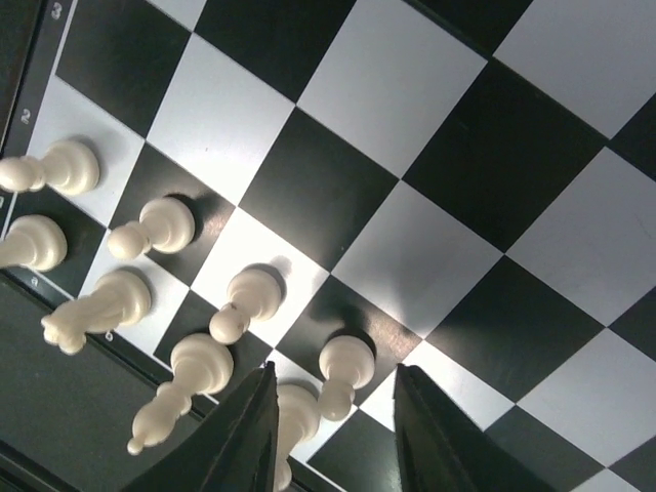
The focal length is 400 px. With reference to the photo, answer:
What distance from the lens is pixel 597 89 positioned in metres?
0.083

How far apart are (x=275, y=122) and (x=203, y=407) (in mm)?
98

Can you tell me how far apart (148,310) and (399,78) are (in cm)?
9.9

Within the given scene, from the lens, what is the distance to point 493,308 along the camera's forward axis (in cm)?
10.3

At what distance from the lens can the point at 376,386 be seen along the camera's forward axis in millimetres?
119

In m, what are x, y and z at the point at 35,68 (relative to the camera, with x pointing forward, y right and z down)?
(0.111, -0.081, -0.050)

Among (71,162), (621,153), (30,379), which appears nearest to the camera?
(621,153)

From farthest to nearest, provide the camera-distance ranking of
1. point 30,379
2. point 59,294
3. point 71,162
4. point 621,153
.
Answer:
point 30,379 → point 59,294 → point 71,162 → point 621,153

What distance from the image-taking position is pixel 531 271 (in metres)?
0.098

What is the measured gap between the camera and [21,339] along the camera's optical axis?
0.169 metres

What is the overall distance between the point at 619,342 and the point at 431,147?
0.223 feet

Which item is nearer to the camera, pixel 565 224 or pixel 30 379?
pixel 565 224

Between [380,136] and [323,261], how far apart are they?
36 mm

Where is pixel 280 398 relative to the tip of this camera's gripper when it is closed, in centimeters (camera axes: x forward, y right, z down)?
(2.8, -1.6, 1.3)

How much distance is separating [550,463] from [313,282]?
0.086 meters

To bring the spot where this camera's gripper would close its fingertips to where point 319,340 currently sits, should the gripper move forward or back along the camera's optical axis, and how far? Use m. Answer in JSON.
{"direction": "forward", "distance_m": 0.022}

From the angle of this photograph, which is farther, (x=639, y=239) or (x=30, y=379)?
(x=30, y=379)

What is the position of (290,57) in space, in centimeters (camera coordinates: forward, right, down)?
(9.5, -0.8, -4.5)

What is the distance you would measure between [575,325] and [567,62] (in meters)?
0.062

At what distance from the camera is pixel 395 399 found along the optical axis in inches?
4.36

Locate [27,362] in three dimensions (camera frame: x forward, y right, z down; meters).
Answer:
(0.173, -0.129, 0.050)

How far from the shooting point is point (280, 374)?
0.410ft

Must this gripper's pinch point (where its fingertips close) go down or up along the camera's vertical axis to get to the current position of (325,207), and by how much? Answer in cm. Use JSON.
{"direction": "up", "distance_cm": 4.4}

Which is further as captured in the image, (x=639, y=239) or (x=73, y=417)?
(x=73, y=417)

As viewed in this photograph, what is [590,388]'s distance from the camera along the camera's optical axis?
10.4 centimetres

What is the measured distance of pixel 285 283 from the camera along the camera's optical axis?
0.375 feet

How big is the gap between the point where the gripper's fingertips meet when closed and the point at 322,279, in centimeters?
2.9
